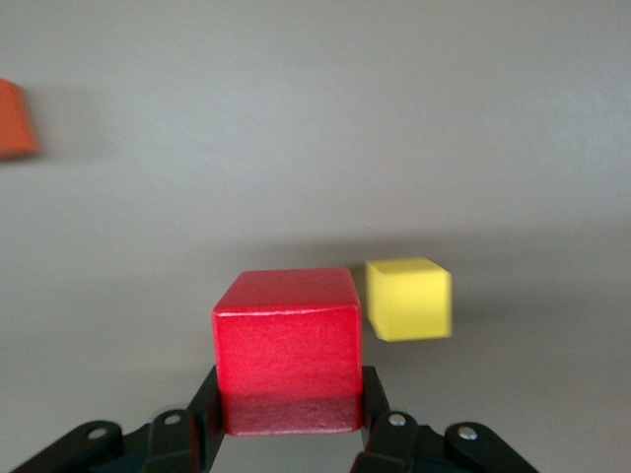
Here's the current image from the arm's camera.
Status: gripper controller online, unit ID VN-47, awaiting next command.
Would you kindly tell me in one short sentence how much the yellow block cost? I'm sorry, but the photo can't show what it cost.
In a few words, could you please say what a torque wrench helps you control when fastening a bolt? How tightly it is turned
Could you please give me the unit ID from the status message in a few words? Unit ID VN-47
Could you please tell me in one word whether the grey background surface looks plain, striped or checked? Plain
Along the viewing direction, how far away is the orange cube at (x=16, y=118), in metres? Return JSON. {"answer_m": 0.263}
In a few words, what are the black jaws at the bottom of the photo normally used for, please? Gripping and holding objects
